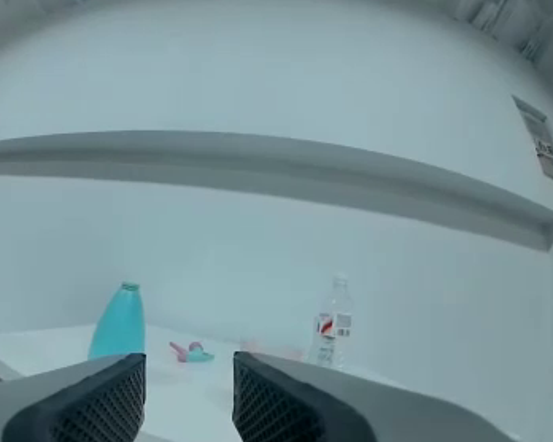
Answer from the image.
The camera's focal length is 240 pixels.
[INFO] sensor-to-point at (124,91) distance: 35 inches
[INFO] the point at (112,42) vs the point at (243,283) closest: The point at (243,283)
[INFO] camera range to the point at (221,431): 8 inches
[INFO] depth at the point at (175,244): 34 inches
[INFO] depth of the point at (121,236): 33 inches
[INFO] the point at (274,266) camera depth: 35 inches
